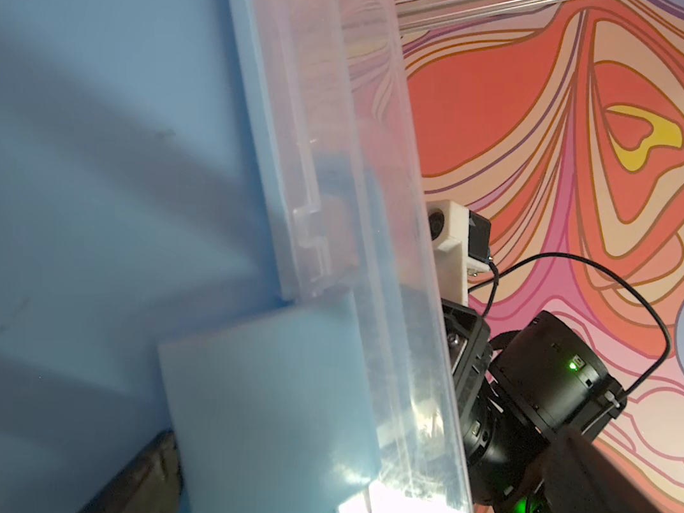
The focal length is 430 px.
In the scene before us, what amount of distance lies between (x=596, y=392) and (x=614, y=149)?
429 mm

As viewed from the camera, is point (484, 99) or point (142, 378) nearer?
point (142, 378)

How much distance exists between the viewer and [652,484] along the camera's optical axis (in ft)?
1.85

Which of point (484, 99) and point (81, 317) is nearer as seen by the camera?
point (81, 317)

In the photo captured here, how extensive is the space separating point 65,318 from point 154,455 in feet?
0.10

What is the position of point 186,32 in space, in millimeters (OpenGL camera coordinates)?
(-33, 45, -89)

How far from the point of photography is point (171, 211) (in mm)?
92

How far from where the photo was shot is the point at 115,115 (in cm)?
8.6

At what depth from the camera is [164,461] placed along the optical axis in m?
0.09

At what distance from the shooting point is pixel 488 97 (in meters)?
0.60

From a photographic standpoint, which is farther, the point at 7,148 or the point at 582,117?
the point at 582,117

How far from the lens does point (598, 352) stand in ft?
1.88

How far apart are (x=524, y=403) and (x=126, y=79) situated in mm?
281

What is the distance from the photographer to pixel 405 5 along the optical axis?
593mm

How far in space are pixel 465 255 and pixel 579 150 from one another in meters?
0.42

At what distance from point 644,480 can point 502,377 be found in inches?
17.49

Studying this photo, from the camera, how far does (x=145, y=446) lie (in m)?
0.09

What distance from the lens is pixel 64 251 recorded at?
86 millimetres

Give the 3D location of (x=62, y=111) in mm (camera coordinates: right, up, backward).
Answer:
(-54, 26, -83)

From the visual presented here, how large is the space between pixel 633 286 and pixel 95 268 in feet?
2.15

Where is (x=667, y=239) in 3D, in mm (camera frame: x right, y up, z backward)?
(445, 22, -562)
